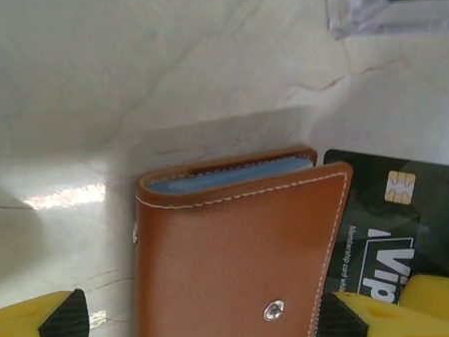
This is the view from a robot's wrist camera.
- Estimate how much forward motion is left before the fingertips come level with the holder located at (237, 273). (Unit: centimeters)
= 2.8
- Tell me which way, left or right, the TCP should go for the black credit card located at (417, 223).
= right
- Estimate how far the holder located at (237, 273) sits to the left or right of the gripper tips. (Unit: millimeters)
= right by 11
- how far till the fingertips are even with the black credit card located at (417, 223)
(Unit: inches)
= 1.8
